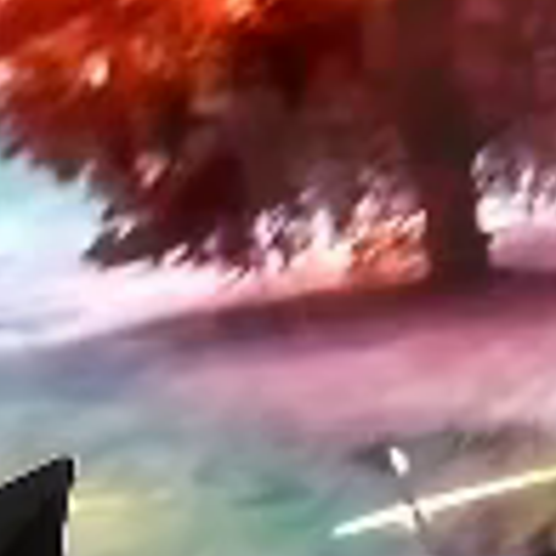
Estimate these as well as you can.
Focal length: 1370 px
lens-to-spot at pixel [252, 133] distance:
12.1 inches.
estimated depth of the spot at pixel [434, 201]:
12.4 inches.
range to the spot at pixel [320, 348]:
12.8 inches.
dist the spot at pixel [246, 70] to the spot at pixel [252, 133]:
0.6 inches.
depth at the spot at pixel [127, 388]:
12.8 inches.
